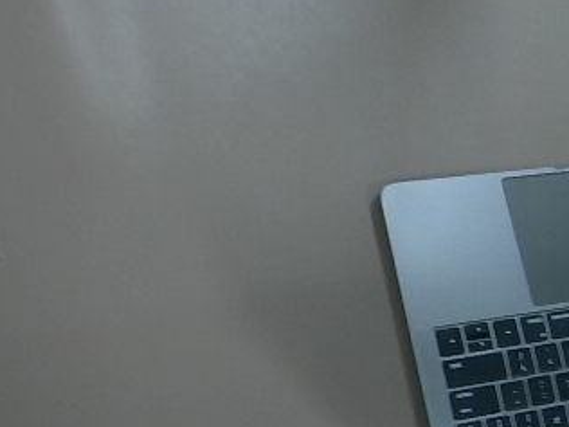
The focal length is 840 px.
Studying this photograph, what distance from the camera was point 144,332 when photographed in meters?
0.450

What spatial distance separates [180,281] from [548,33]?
1.062 feet

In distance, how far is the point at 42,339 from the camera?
1.416 ft

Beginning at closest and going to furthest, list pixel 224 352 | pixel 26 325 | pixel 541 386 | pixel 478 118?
1. pixel 26 325
2. pixel 224 352
3. pixel 541 386
4. pixel 478 118

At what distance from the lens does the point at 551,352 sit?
51.5 cm

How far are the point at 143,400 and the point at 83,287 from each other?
70 millimetres

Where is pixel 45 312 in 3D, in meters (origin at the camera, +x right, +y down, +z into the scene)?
(-0.127, 0.053, 0.437)

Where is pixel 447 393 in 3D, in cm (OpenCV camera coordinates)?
(9.4, 10.5, 48.7)

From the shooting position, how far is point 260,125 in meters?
0.514

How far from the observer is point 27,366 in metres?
0.425

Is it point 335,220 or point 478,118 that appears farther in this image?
point 478,118

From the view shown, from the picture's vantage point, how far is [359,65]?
0.550 meters

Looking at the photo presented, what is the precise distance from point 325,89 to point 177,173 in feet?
0.375

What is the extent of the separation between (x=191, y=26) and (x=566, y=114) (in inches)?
10.28

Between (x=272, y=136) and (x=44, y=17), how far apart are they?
0.497 feet

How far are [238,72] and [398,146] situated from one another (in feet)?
0.364

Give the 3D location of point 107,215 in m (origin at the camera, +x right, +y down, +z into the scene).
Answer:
(-0.099, 0.001, 0.465)

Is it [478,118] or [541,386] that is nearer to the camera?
[541,386]

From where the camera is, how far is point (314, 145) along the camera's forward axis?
52.1 centimetres

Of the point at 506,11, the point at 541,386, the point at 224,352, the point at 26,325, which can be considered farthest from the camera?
the point at 506,11

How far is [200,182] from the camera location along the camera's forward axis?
1.604 ft

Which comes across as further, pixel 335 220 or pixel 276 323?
pixel 335 220

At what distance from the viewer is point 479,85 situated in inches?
22.62
